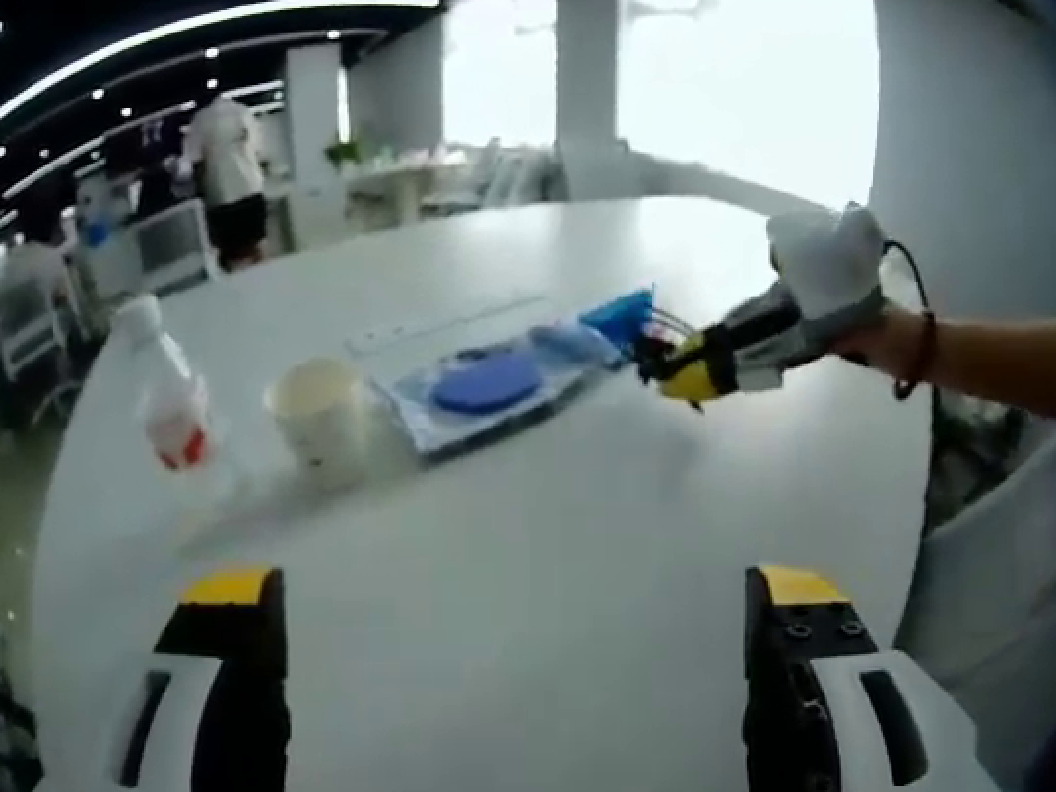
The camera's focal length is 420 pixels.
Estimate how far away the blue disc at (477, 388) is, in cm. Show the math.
True size ≈ 10.1 cm
Edge pixels: (437, 402), (536, 369)
Size in pixels = √((536 − 437)² + (402 − 369)²) = 104 px
Distance from the camera = focal length × true size / size in pixels = 420 × 10.1 / 104 = 40.8 cm
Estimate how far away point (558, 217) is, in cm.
107.1
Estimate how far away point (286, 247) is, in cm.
264.1
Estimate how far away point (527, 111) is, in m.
2.938
